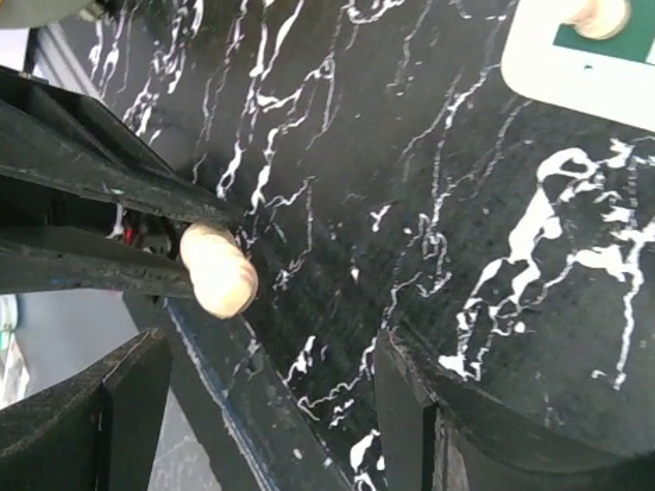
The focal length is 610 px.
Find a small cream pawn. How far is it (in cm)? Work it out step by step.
Pixel: (218, 267)
Opposite edges: (191, 278), (245, 258)
Span in pixels = √((245 − 191)² + (278 − 258)²) = 58 px
True span ≈ 1.5 cm
Distance = focal length × true span / span in pixels = 610 × 1.5 / 58 = 15.8 cm
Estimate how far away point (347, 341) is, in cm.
33.3
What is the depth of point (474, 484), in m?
0.065
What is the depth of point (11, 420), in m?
0.086
